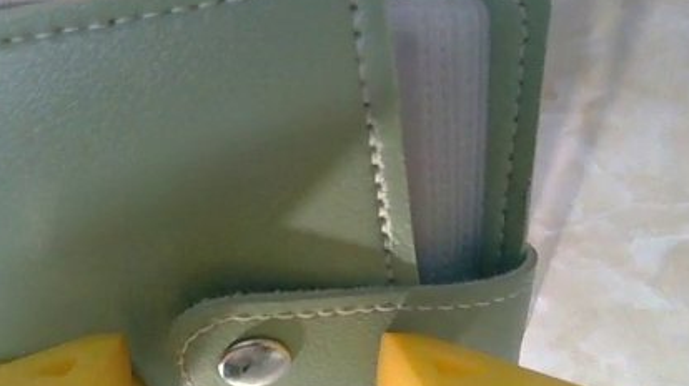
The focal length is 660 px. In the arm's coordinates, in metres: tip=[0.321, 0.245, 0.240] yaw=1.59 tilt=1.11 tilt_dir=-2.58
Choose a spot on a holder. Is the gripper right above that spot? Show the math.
Holder: at (152, 145)
Spot straight below the gripper: (256, 365)
Gap right in the image ≈ 0.011 m (measured in the arm's xy plane; from this camera angle, the point appears left of the landing spot)
Gap up in the image ≈ 0.023 m
Image right, in the arm's axes = (cos(yaw), sin(yaw)) = (cos(1.59), sin(1.59)) = (-0.019, 1.000)
Image up, in the arm's axes = (-sin(yaw), cos(yaw)) = (-1.000, -0.019)
Move = gap right × image right + gap up × image up = 0.011 × (-0.019, 1.000) + 0.023 × (-1.000, -0.019) = (-0.023, 0.011) m
Goal = tip + move = (0.321, 0.245) + (-0.023, 0.011) = (0.298, 0.256) m
Distance to move = √((-0.023)² + 0.011²) = 0.025 m
Lined up (within 0.02 m)? 0.025 ≥ 0.02, so no
